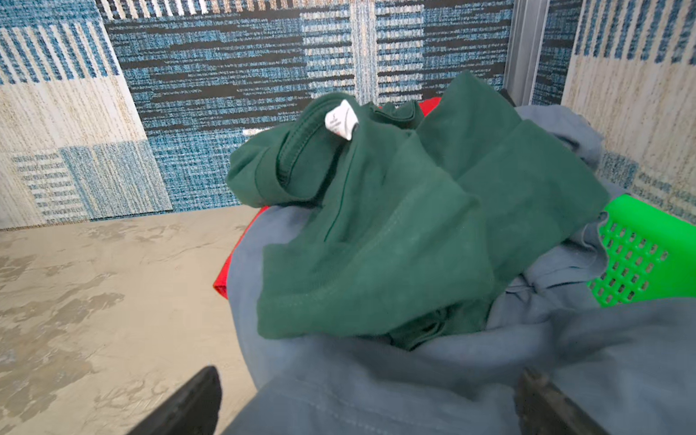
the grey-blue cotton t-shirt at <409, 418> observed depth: 9.8 cm
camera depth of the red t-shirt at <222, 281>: 19.2 cm
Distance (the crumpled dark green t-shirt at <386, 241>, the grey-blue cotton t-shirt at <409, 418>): 5.8 cm
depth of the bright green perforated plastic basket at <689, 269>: 17.4 cm
